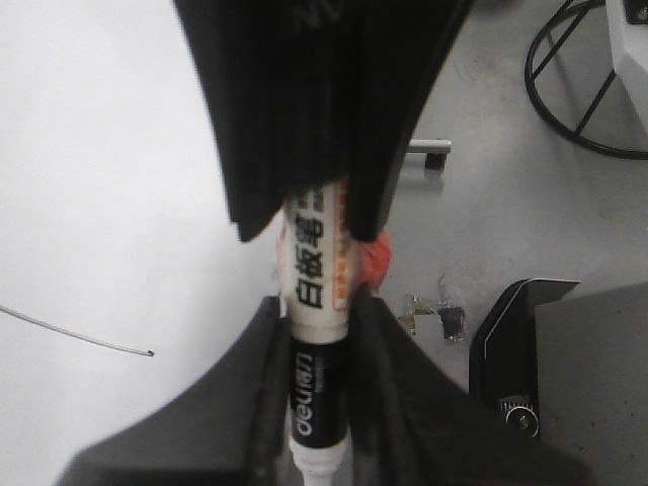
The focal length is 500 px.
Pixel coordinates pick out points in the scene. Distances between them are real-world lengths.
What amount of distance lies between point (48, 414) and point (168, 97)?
0.213m

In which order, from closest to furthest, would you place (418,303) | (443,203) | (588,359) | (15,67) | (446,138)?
(15,67) → (588,359) → (418,303) → (443,203) → (446,138)

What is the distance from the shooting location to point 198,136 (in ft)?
1.210

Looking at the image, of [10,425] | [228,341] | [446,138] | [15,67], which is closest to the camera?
[10,425]

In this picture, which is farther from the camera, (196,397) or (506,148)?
(506,148)

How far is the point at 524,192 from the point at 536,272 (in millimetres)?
241

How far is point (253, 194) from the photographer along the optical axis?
0.101 m

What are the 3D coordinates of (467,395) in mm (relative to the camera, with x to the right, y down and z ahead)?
(22, 27, 78)

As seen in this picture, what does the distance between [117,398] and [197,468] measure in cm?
27.9

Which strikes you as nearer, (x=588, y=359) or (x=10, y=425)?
(x=10, y=425)

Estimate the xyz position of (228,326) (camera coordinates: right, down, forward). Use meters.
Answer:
(-0.071, 0.078, 0.365)

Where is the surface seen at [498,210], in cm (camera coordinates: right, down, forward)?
(48.1, -2.9, 137.9)

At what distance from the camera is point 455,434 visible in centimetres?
6.5

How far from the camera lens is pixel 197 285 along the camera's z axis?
0.350m

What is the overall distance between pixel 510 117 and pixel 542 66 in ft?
0.792

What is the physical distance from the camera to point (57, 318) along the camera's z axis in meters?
0.281

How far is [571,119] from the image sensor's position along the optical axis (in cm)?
150.6

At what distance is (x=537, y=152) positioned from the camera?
1457 mm

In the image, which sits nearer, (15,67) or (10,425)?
(10,425)

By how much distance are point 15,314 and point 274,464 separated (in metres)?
0.249

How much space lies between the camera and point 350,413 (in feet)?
0.378

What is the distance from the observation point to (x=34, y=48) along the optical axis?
29.2 cm

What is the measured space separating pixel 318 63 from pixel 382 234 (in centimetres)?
5.1
